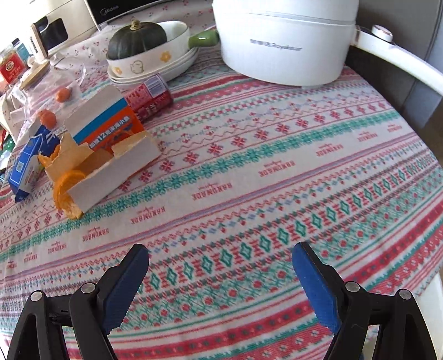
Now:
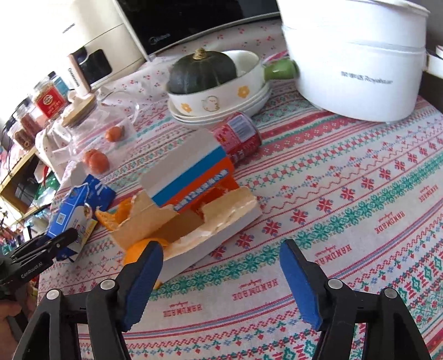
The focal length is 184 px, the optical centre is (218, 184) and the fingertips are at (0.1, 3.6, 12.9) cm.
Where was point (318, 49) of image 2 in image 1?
[235, 20]
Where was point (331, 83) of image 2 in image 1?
[247, 50]
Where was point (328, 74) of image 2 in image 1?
[244, 42]
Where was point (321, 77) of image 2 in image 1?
[238, 45]
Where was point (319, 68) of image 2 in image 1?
[237, 37]
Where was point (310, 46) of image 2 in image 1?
[228, 18]
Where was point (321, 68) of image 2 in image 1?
[238, 37]
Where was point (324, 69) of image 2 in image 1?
[240, 37]
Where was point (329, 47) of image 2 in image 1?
[245, 19]
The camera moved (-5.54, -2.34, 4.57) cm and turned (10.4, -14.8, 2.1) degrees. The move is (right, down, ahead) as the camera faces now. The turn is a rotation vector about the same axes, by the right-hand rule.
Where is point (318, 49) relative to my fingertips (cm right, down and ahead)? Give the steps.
Same point in image 1: (235, 20)
Lens distortion: too large to triangulate
Estimated depth ≈ 14.6 cm
Right of the camera ≈ 11.5 cm
Down from the camera ≈ -15.5 cm
Offset = (right, down, depth) - fingertips = (11.5, -15.5, 14.6) - (0.1, 3.6, 12.9) = (11.4, -19.1, 1.7) cm
Between the fingers? no
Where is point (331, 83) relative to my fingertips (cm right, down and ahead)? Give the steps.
Same point in image 1: (247, 50)
Lens distortion: too large to triangulate
Estimated depth ≈ 17.5 cm
Right of the camera ≈ 14.3 cm
Down from the camera ≈ -12.7 cm
Offset = (right, down, depth) - fingertips = (14.3, -12.7, 17.5) - (0.1, 3.6, 12.9) = (14.2, -16.3, 4.6) cm
Between the fingers? no
